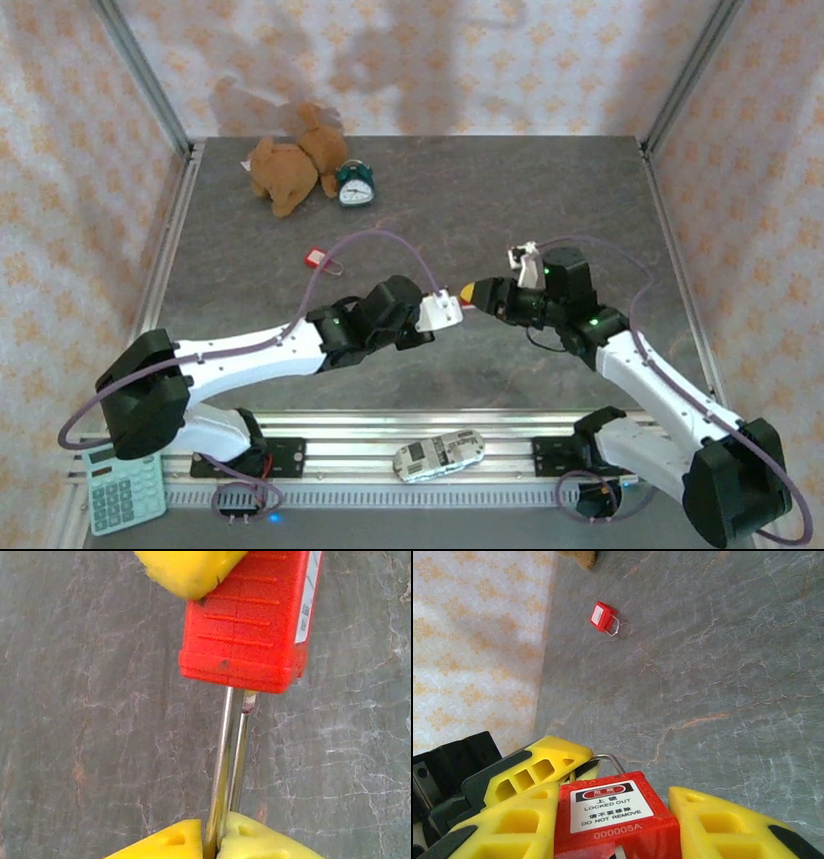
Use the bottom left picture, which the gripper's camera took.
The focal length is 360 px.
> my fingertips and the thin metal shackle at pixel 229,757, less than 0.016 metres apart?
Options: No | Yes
No
